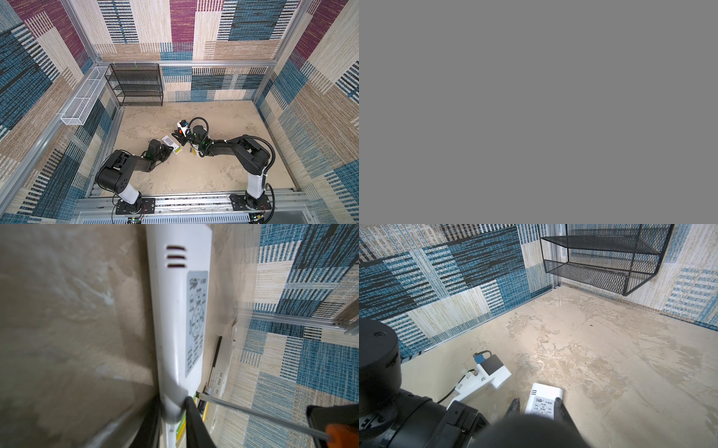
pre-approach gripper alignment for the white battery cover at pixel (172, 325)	0.1 centimetres to the right, then 6.3 centimetres up
